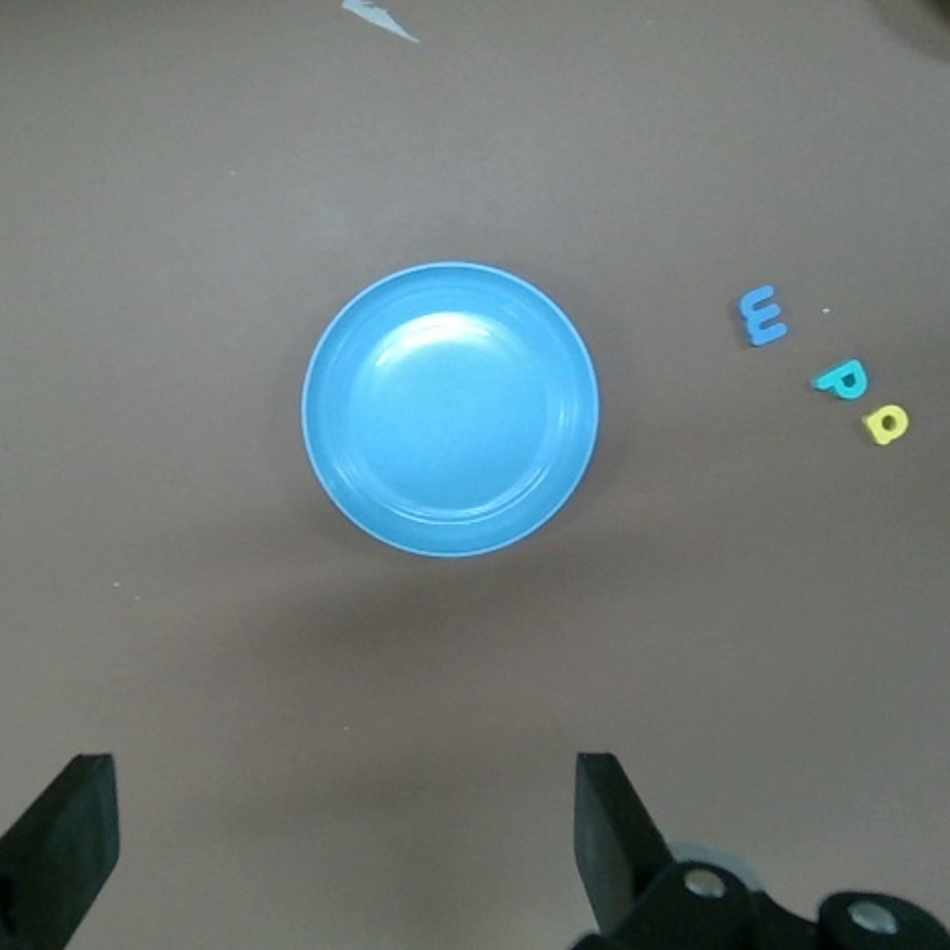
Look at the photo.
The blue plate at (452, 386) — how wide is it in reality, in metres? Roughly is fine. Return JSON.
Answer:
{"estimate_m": 0.20}
